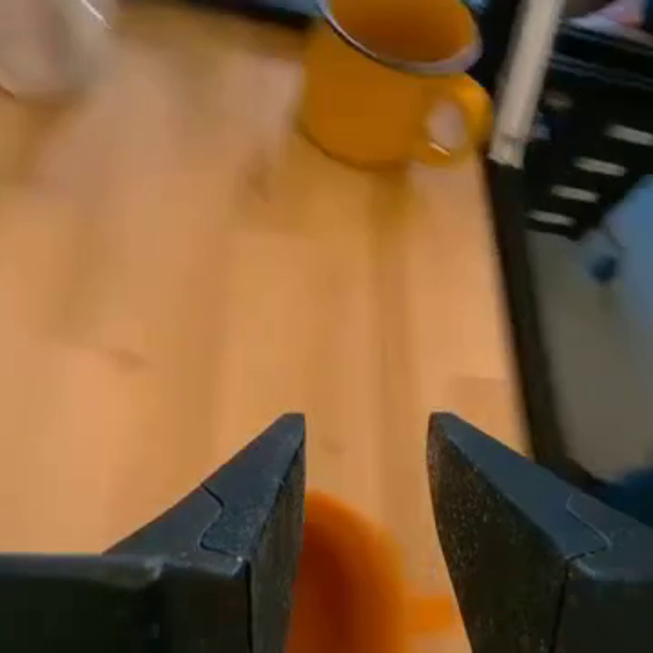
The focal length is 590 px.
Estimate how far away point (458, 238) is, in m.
0.432
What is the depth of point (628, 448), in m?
1.391
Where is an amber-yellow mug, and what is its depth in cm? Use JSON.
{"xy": [380, 87], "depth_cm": 37.5}
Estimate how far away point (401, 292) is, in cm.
39.6
